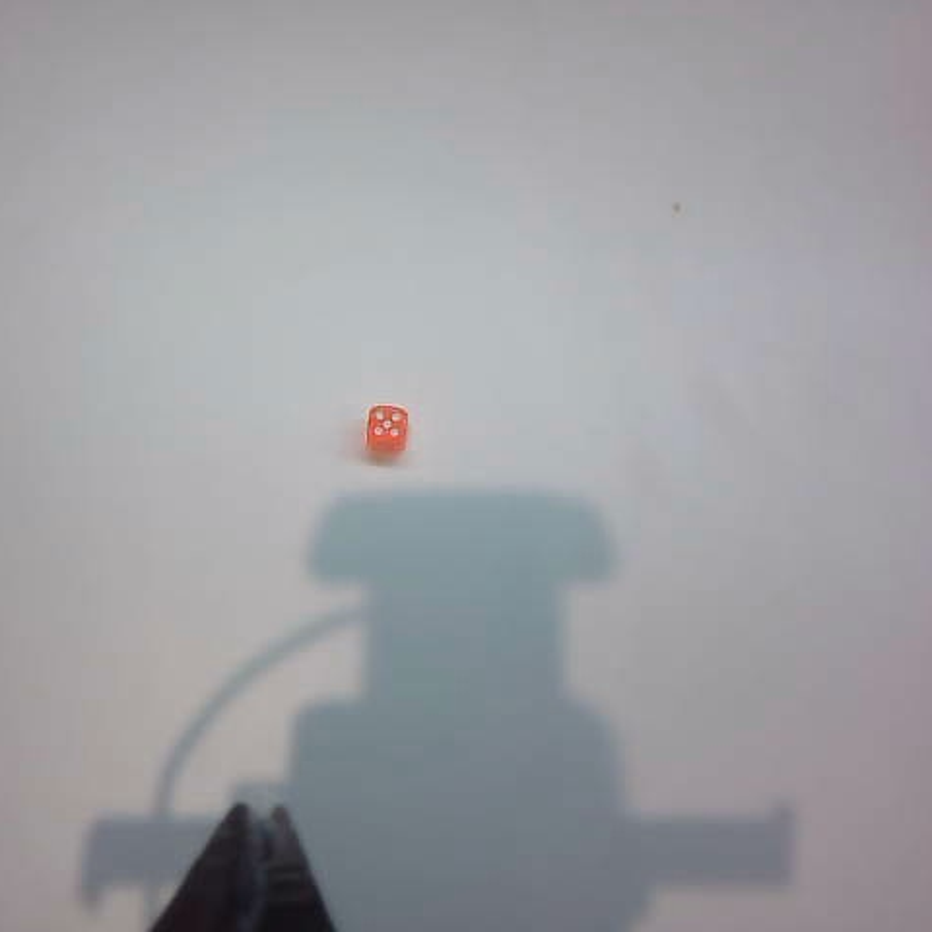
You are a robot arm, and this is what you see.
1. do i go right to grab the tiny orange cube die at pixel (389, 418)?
yes
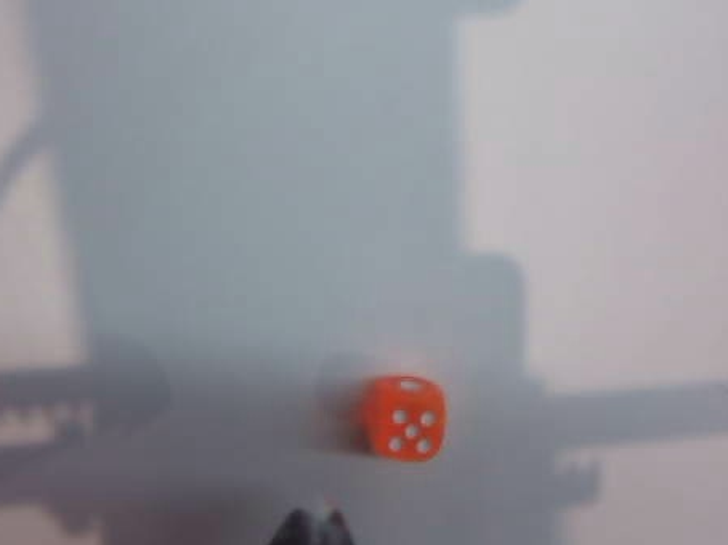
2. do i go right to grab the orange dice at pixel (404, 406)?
yes
